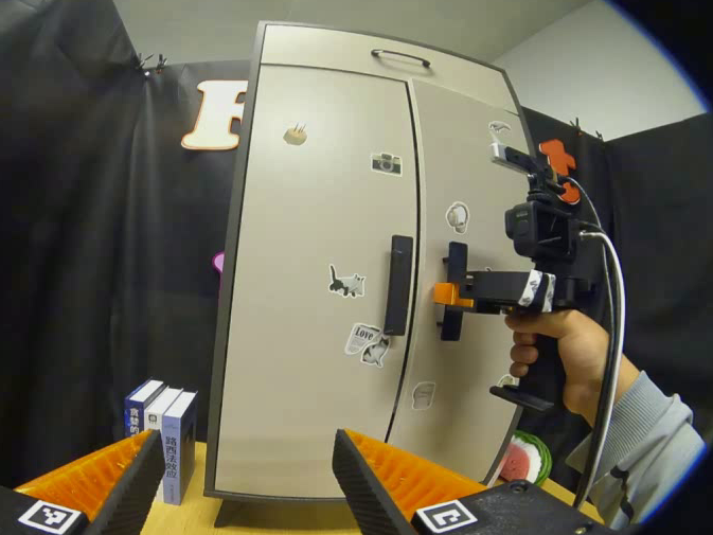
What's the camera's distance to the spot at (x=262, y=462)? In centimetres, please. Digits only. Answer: 41.5
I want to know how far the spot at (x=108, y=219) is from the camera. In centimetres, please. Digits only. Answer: 68.7
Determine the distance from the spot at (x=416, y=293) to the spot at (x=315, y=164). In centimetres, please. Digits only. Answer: 24.8
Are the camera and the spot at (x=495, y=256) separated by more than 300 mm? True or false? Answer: true
